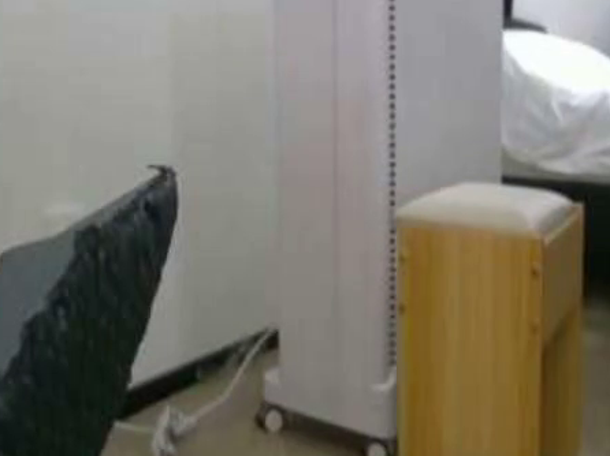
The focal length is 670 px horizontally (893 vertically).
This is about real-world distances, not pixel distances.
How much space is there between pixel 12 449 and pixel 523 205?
106.8 centimetres

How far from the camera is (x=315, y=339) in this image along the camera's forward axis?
4.633 feet

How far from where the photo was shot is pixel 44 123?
145.4cm

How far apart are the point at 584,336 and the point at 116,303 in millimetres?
2092

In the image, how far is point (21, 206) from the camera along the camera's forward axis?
143.2 cm

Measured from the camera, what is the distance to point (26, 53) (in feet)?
4.63

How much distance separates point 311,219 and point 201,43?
56.7 cm

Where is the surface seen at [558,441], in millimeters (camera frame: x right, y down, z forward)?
(503, 319, 1272)

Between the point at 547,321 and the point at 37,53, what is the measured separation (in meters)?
1.08

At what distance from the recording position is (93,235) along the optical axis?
0.330ft

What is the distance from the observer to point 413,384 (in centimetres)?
110.5

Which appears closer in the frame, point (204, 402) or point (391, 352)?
point (391, 352)

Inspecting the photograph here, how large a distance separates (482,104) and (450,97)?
0.17 metres

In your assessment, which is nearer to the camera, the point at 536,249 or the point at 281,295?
the point at 536,249

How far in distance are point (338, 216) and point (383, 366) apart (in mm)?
241

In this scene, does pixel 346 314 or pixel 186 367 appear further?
pixel 186 367

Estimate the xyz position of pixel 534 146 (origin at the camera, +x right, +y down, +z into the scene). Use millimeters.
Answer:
(845, -225, 2355)

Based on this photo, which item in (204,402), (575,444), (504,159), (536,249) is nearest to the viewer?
(536,249)

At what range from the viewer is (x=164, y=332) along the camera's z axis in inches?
67.43

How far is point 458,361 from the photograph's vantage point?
3.464ft

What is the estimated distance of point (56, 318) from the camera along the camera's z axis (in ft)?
0.29

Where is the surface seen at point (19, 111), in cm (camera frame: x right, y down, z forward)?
(-56.2, -17.8, 141.2)

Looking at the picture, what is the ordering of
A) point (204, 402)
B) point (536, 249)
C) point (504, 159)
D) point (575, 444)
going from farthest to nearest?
1. point (504, 159)
2. point (204, 402)
3. point (575, 444)
4. point (536, 249)
